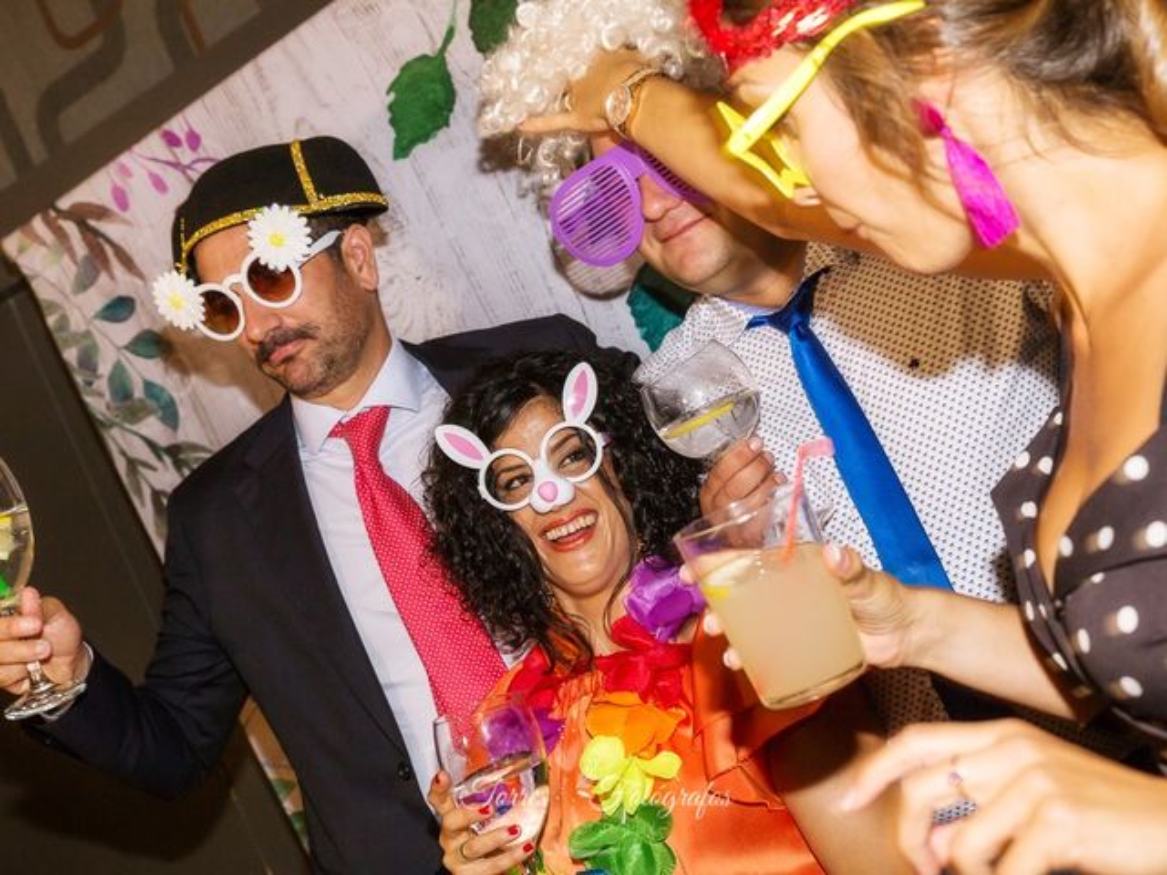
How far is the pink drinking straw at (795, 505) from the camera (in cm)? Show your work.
Edges: (831, 441), (786, 555)
True size ≈ 13.3 cm
Size in pixels = √((831 - 786)² + (555 - 441)²) = 123 px
Focal length ≈ 1320 px
Distance from the camera = focal length · true size / size in pixels = 1320 · 13.3 / 123 = 142.7 cm
